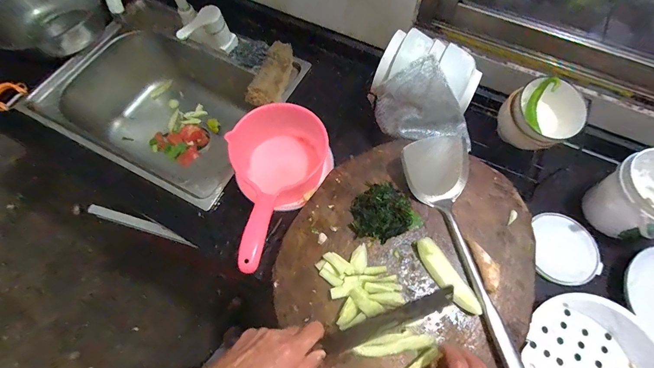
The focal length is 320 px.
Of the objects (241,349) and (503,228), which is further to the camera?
(503,228)

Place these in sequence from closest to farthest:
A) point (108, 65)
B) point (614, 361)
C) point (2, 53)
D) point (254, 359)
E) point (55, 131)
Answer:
point (254, 359)
point (614, 361)
point (55, 131)
point (2, 53)
point (108, 65)

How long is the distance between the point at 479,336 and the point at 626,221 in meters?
0.325

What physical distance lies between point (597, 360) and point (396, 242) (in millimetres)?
359

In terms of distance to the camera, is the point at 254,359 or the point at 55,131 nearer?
the point at 254,359

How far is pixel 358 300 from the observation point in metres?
0.456

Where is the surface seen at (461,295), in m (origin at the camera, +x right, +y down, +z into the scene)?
(0.195, 0.161, 0.467)

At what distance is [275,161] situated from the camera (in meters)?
0.690

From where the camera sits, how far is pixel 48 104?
81.0cm

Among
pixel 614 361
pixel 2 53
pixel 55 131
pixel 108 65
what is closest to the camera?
pixel 614 361

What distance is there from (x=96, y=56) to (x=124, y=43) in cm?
7.8

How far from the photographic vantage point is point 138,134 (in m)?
1.057

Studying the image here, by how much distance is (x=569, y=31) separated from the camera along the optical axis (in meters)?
0.622

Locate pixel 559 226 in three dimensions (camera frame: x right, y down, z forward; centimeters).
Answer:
(42.0, 7.6, 58.3)

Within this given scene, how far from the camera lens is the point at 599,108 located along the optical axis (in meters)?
0.652

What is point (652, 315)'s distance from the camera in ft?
1.677

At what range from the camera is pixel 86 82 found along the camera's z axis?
2.797ft

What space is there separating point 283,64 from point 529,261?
2.020 ft

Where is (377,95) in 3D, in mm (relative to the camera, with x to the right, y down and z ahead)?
(91, -161, 582)

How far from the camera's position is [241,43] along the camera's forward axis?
794 mm

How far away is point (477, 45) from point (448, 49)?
148mm

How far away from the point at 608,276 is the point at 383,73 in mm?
513

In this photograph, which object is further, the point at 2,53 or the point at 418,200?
the point at 2,53
